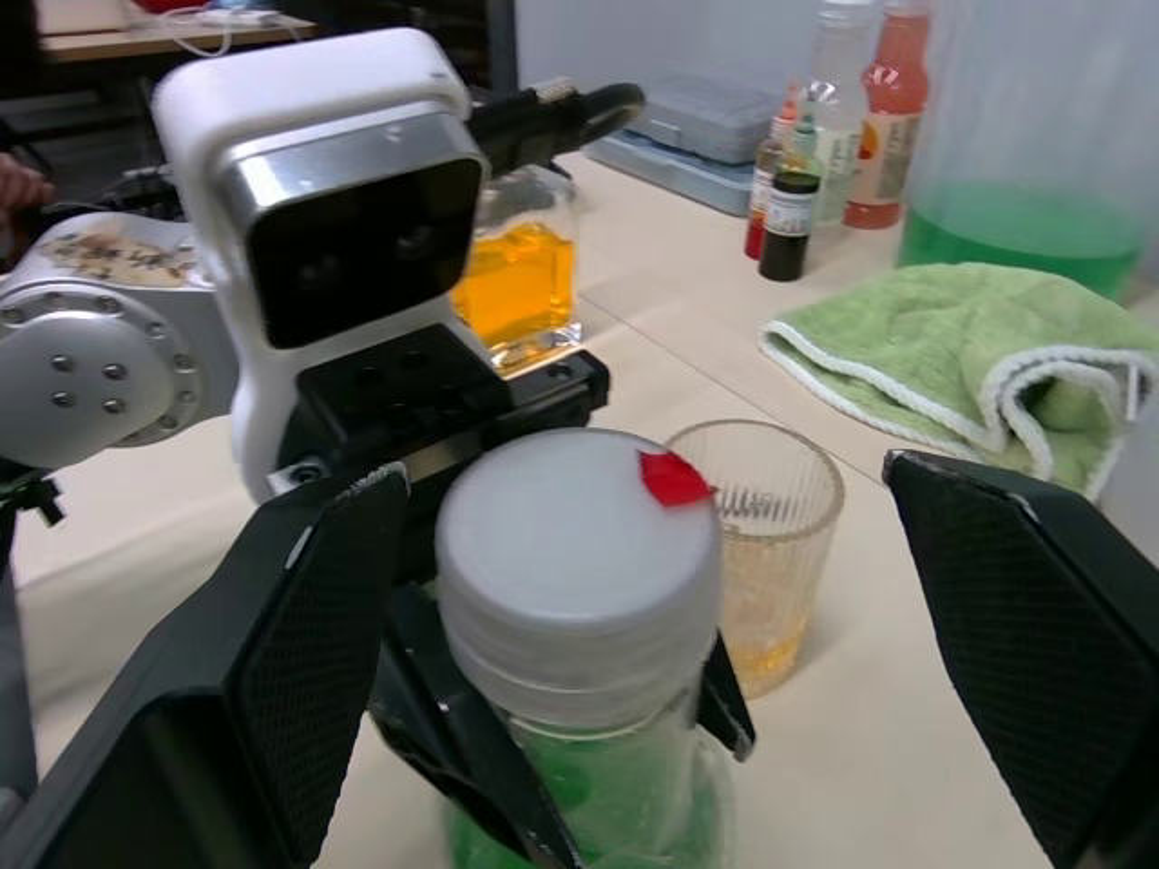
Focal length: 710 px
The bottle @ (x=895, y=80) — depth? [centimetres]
61 centimetres
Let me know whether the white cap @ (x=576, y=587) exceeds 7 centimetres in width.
no
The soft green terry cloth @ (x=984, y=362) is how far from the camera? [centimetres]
40 centimetres
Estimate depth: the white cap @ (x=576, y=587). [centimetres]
9 centimetres
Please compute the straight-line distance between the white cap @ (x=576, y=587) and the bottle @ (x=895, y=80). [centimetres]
68 centimetres
